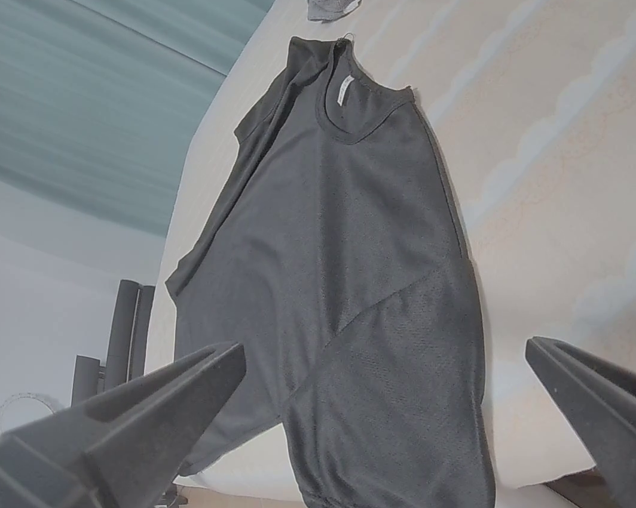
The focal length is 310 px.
How far back from the lens is point (280, 30)? No need to be exact.
Approximately 66 centimeters.
I'm wondering how far point (455, 252) is from point (146, 309). No need to be exact.
Approximately 260 centimeters.
Note to self: check how much farther point (255, 71) is from the camera than point (552, 116). No need to be exact.
I'd say 61 centimeters.
In terms of distance from the camera, does point (455, 252) exceed point (140, 365)? Yes or no?
no
